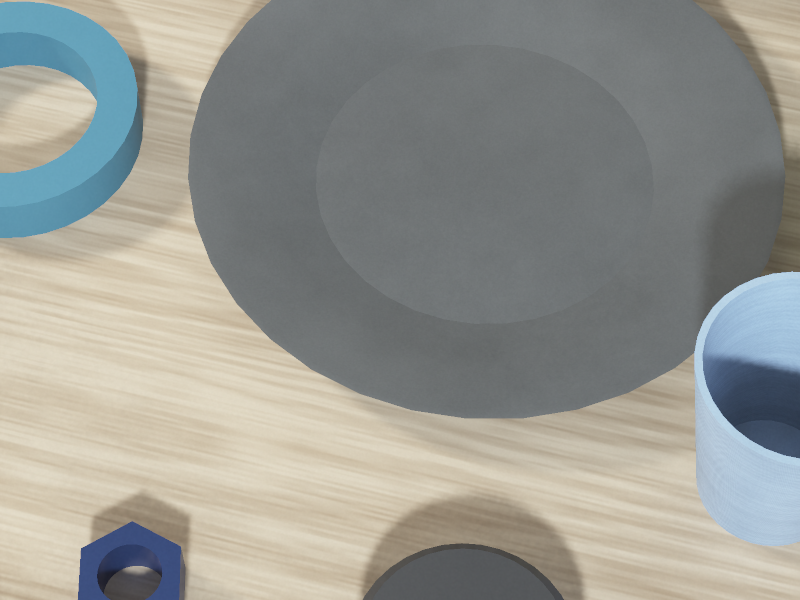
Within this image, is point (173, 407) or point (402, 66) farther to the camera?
point (402, 66)

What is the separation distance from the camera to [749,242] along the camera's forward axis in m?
0.878

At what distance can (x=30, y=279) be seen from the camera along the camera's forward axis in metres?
0.891

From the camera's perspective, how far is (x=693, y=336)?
85.3 centimetres

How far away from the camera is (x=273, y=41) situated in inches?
36.80

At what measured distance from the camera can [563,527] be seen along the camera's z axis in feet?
2.728

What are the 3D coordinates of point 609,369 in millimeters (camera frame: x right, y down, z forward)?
(85, 28, 849)

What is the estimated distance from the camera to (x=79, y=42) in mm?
926

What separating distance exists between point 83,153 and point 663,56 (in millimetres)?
261

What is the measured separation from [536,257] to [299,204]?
0.105 metres

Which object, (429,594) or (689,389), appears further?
(689,389)

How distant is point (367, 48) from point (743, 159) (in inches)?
6.95

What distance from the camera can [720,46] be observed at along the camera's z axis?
0.930 m

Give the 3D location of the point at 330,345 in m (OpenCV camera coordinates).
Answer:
(-0.028, 0.019, 0.855)

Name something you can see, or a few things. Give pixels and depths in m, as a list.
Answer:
- plate (485, 192): 0.909 m

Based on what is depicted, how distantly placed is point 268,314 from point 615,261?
151mm

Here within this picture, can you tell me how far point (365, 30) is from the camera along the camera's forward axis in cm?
94.7
